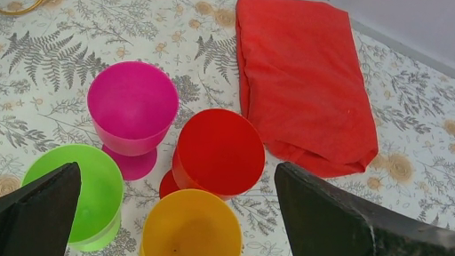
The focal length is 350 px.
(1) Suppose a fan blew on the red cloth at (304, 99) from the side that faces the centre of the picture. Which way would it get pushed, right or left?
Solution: right
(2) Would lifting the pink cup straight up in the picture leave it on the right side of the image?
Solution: no
